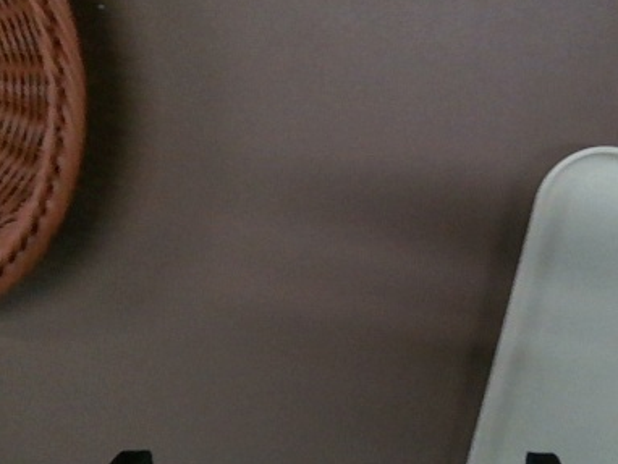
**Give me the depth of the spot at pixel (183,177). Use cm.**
Approx. 37.9 centimetres

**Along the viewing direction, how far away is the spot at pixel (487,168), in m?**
Approx. 0.331 metres

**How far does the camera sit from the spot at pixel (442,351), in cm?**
Approx. 36.2 centimetres

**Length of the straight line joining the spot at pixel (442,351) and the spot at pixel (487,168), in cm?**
Approx. 11.1 centimetres

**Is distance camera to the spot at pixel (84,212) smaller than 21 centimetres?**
No

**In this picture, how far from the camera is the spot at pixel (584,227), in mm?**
Approx. 322 millimetres

